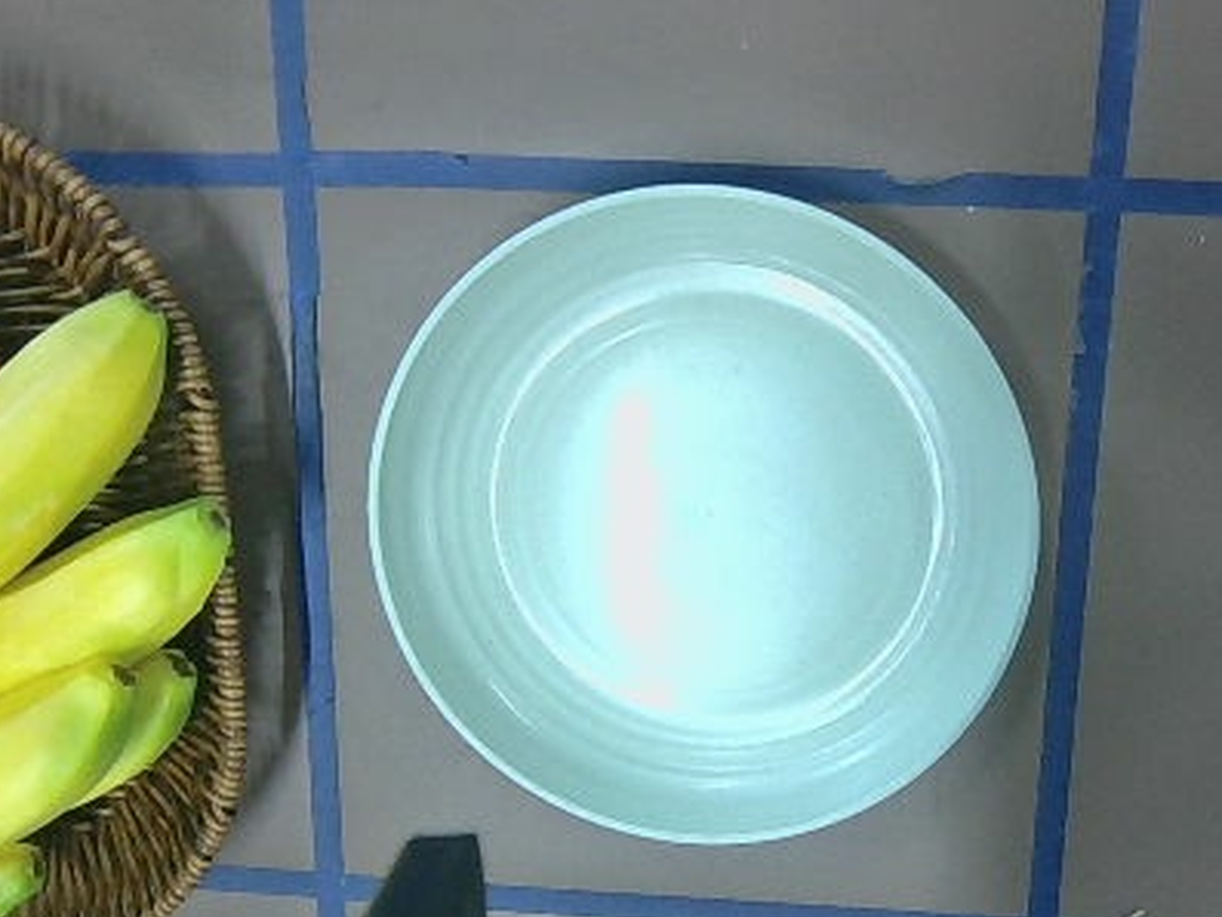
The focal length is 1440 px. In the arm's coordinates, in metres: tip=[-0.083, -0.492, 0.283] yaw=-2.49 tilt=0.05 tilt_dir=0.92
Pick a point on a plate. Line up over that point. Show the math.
Plate: pixel (709, 509)
Where the gripper would land: (919, 441)
Error right in the image: about -0.064 m
Error up in the image: about -0.021 m
Image right, in the arm's axes = (cos(yaw), sin(yaw)) = (cos(-2.49), sin(-2.49)) = (-0.795, -0.606)
Image up, in the arm's axes = (-sin(yaw), cos(yaw)) = (0.606, -0.795)
Move = error right * image right + error up * image up = -0.064 * (-0.795, -0.606) + (-0.021) * (0.606, -0.795) = (0.038, 0.055) m
New position = tip + move = (-0.083, -0.492) + (0.038, 0.055) = (-0.045, -0.437) m
Length of the move = sqrt(0.038^2 + 0.055^2) = 0.067 m
Lined up before the move (within 0.02 m)? 0.067 >= 0.02, so no
